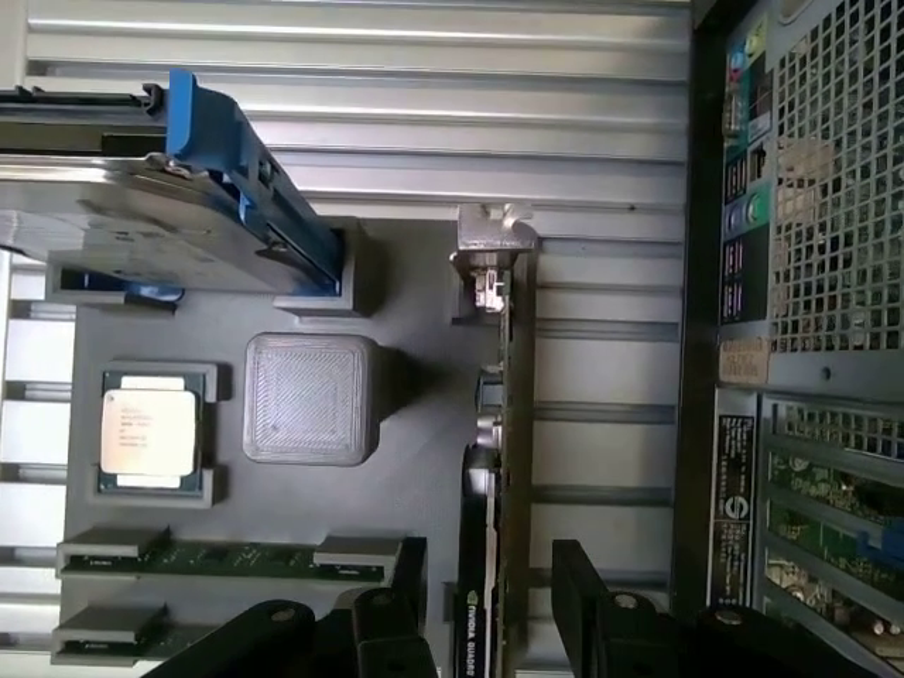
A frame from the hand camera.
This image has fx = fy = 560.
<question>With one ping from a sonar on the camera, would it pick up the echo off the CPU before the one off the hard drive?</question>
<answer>no</answer>
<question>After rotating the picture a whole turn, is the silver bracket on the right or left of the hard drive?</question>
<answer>right</answer>
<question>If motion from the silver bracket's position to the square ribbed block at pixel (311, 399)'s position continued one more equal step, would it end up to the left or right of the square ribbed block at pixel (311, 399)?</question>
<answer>left</answer>
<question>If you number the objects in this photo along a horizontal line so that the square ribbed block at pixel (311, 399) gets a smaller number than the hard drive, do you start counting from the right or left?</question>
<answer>right</answer>
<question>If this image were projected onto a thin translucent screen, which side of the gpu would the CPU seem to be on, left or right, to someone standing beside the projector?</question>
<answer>left</answer>
